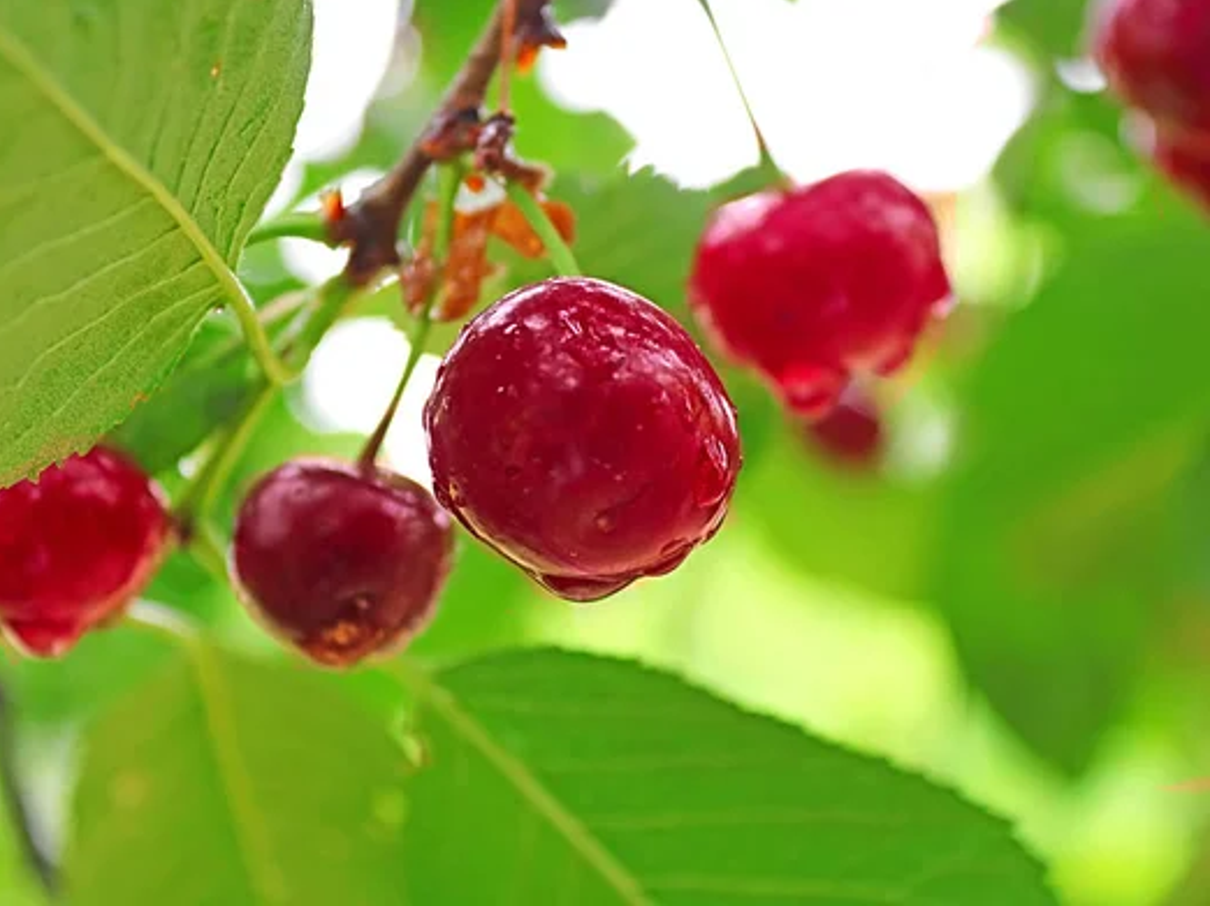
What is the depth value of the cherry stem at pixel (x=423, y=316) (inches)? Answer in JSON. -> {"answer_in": 7.1}
